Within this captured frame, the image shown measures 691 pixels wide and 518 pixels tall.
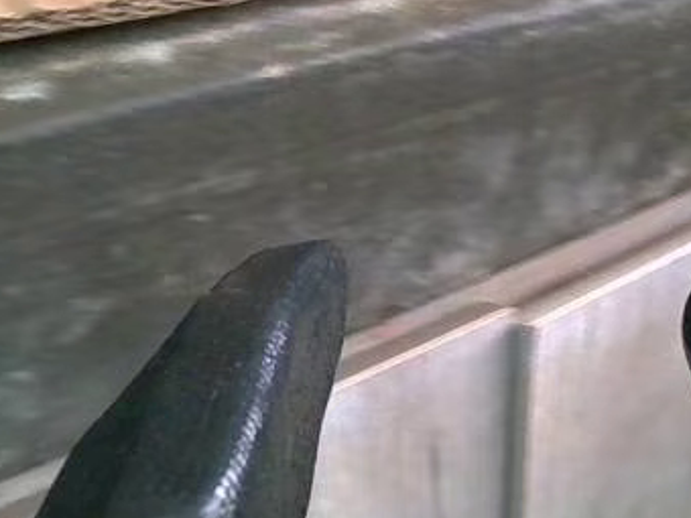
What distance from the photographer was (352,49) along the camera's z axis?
6.67 inches

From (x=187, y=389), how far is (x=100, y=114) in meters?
0.094

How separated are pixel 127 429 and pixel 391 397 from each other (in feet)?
0.533

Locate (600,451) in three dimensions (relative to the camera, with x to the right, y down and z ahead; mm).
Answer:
(93, 71, 295)

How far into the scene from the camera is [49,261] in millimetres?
159

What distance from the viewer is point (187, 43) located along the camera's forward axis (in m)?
0.169

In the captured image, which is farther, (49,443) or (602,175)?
(602,175)

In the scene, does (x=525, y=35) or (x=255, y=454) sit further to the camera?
(x=525, y=35)

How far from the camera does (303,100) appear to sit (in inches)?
6.59

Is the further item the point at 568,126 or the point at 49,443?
the point at 568,126

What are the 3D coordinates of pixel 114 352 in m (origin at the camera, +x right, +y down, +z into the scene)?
(-0.046, 0.019, 0.176)

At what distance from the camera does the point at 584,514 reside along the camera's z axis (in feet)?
1.027

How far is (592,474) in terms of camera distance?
0.300 m

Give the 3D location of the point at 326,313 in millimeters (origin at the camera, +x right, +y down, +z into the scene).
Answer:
(-2, 6, 95)

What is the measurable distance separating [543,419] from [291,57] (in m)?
0.155

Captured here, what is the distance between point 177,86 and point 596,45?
104 millimetres

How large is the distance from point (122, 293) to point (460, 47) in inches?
3.45

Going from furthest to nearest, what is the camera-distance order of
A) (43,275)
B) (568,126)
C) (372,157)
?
(568,126) > (372,157) > (43,275)

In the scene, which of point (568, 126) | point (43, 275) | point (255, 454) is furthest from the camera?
point (568, 126)

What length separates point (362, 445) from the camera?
23.0 centimetres

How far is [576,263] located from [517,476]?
0.082 m

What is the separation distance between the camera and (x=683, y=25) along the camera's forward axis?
0.689 feet

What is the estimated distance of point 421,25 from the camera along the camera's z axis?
178 millimetres
